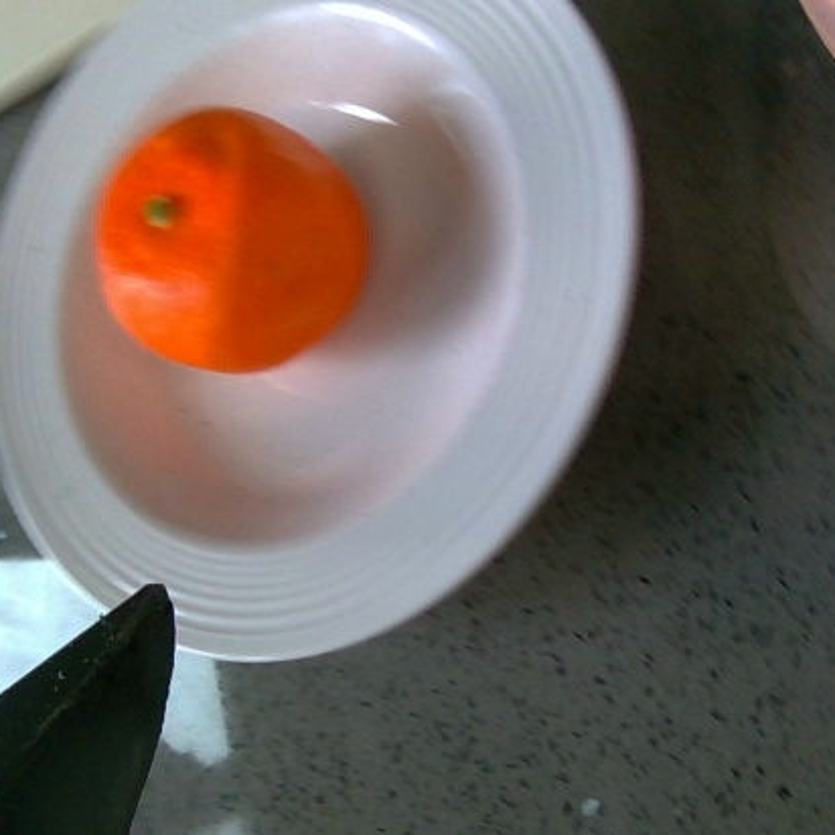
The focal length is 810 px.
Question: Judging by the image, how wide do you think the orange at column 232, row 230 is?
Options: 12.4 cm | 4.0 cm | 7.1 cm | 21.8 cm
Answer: 7.1 cm

